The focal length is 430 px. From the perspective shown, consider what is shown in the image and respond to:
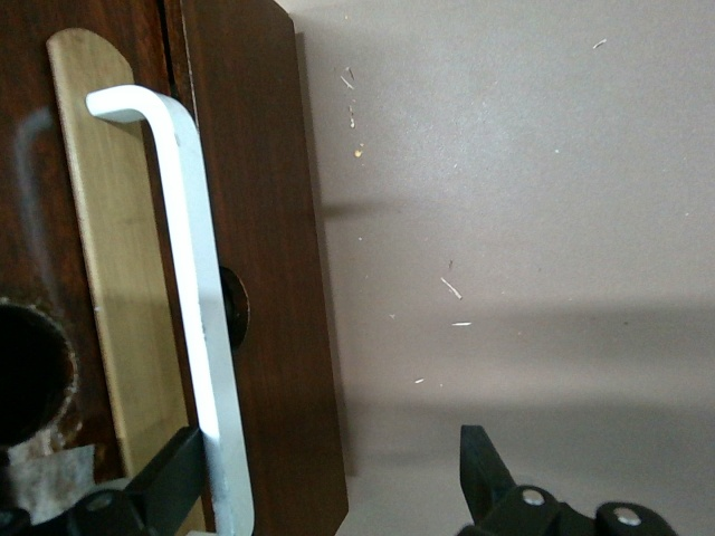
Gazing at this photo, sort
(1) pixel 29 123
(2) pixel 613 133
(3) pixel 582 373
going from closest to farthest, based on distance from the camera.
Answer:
1. (1) pixel 29 123
2. (2) pixel 613 133
3. (3) pixel 582 373

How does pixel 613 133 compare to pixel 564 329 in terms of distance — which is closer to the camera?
pixel 613 133

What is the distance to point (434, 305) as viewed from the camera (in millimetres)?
268

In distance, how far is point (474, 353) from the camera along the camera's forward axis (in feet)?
0.86

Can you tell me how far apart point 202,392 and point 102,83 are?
4.24 inches

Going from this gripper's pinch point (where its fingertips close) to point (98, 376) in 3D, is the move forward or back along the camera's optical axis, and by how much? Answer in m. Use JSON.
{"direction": "back", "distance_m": 0.028}

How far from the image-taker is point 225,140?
0.628 ft

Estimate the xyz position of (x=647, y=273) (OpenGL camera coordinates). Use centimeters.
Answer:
(15.1, 0.0, -22.7)

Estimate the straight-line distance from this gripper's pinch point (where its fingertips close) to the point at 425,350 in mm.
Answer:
121

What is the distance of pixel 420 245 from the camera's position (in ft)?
0.87

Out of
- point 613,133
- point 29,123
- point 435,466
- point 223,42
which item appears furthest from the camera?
point 435,466

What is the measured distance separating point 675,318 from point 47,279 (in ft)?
0.91

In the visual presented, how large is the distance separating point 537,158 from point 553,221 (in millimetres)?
36

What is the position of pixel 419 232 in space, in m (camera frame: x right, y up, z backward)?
(0.036, 0.024, -0.265)

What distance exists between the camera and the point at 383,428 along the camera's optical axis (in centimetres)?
29.0

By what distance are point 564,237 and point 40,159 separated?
23.5 centimetres

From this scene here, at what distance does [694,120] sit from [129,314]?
10.51 inches

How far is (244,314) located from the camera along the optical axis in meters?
0.20

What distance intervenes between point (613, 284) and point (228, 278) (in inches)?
7.85

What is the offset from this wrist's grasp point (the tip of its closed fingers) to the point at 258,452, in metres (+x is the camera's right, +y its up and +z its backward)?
(-0.036, -0.020, -0.032)

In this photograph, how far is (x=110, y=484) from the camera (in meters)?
0.14

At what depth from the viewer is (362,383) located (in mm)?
291

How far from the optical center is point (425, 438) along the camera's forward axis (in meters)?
0.28

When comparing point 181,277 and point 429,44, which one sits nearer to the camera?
point 181,277

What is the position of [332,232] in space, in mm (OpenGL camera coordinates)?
(-19, 26, -285)

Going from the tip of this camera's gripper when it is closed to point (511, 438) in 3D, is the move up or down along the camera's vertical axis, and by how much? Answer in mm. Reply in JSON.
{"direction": "down", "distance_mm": 39}

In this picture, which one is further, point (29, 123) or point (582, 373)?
point (582, 373)
